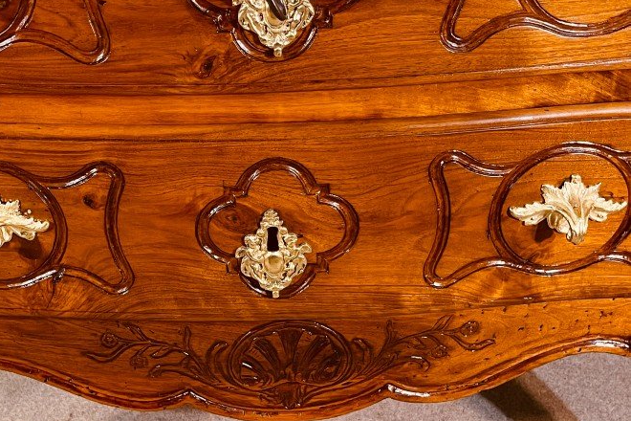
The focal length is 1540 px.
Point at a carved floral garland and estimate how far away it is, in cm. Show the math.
Pixel: (287, 357)
Edge pixels: (84, 353), (490, 343)
Size in the image = sqrt((490 - 84)^2 + (353 - 343)^2) = 406 px
Real size: about 42.4 cm
Distance = focal length * real size / size in the image = 1540 * 42.4 / 406 = 160.8 cm
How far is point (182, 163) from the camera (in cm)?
152.3
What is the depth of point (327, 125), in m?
1.50
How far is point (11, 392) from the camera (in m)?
2.22
